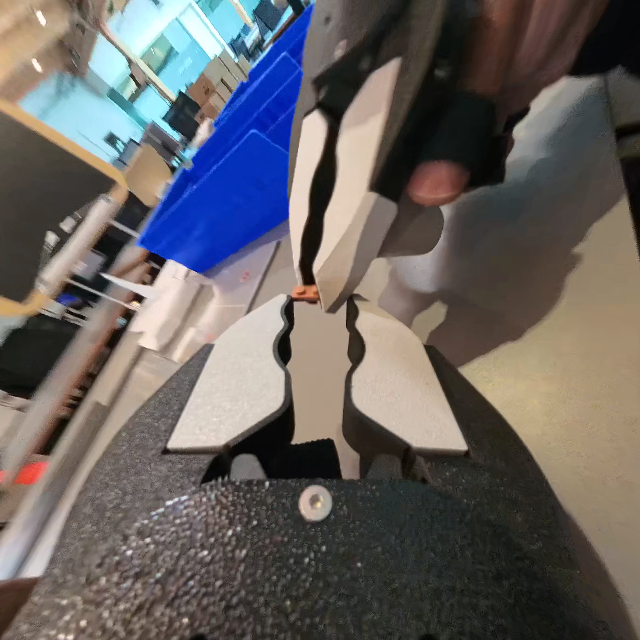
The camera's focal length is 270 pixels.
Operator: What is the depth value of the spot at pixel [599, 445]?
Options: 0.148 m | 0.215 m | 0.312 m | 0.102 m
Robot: 0.102 m
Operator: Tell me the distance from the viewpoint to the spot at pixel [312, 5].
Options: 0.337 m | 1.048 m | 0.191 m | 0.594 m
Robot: 0.594 m
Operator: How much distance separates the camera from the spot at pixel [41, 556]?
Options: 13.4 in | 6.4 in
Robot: 13.4 in
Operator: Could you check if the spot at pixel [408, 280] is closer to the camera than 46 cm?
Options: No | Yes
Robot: Yes
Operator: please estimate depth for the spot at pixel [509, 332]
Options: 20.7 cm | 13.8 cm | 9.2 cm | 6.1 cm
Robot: 13.8 cm
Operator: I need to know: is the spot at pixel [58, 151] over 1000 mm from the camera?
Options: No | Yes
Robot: No
